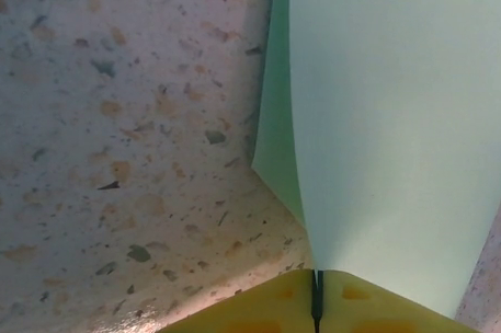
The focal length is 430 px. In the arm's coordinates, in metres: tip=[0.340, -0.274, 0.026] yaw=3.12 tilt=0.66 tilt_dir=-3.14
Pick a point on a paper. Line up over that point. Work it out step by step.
Paper: at (433, 59)
Going straight down, the gripper lands at: (280, 253)
Error right in the picture: about 0.045 m
Error up in the picture: about 0.041 m
Picture right, in the arm's axes = (cos(yaw), sin(yaw)) = (cos(3.12), sin(3.12)) = (-1.000, 0.022)
Picture up, in the arm's axes = (-sin(yaw), cos(yaw)) = (-0.022, -1.000)
Move = error right * picture right + error up * picture up = 0.045 * (-1.000, 0.022) + 0.041 * (-0.022, -1.000) = (-0.046, -0.040) m
Target = tip + move = (0.340, -0.274) + (-0.046, -0.040) = (0.294, -0.314) m
Length of the move = sqrt((-0.046)^2 + (-0.040)^2) = 0.061 m
Lined up before the move (within 0.02 m)? 0.061 >= 0.02, so no
